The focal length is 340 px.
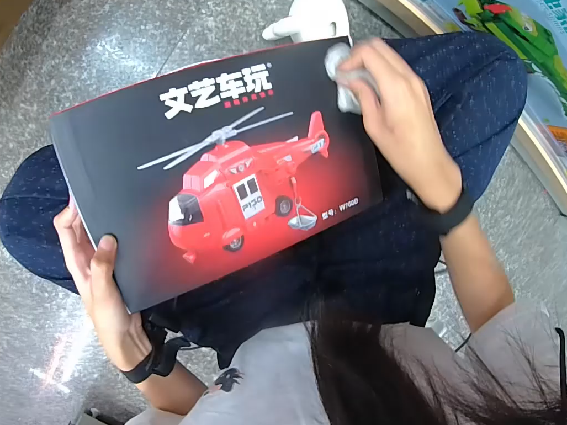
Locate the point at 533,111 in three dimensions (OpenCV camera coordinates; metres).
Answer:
(0.393, -0.151, 0.404)

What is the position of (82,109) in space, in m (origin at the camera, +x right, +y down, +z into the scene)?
(-0.150, -0.076, 0.211)

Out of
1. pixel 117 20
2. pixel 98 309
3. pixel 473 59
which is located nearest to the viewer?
pixel 98 309

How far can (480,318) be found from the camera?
1.047ft

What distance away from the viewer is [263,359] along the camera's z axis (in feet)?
1.01

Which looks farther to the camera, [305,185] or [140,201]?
[305,185]

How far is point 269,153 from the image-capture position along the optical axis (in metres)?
0.29

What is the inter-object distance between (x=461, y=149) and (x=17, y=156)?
696mm

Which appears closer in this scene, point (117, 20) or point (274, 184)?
point (274, 184)

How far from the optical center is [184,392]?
33.3 centimetres

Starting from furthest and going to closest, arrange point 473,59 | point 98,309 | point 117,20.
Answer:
point 117,20, point 473,59, point 98,309

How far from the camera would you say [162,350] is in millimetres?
303

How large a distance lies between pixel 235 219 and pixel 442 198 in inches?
7.07

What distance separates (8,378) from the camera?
606 mm

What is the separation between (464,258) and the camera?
29.4 centimetres

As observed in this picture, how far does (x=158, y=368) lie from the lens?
11.70 inches

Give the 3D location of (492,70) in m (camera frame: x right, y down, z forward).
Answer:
(0.226, -0.149, 0.288)

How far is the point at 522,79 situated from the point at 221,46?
423 millimetres

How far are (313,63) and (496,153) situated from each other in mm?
240

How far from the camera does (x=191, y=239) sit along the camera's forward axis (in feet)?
0.92

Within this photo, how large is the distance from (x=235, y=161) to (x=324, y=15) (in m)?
0.25

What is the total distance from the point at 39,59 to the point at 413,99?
0.58 meters
